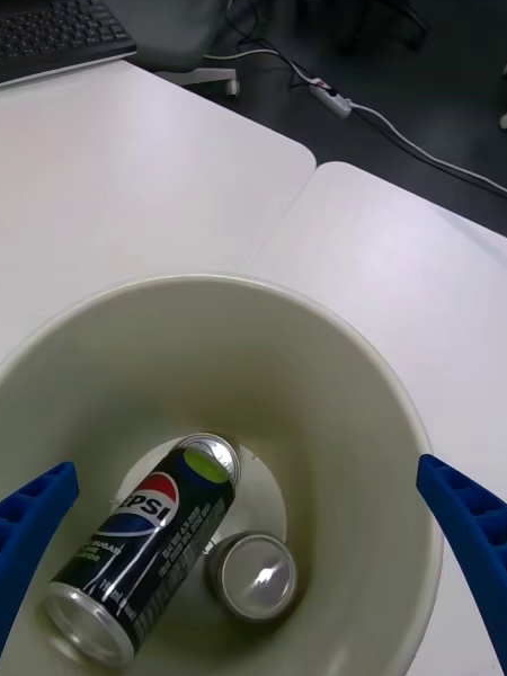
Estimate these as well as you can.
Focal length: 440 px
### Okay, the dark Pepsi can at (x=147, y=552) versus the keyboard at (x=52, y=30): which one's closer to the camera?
the dark Pepsi can

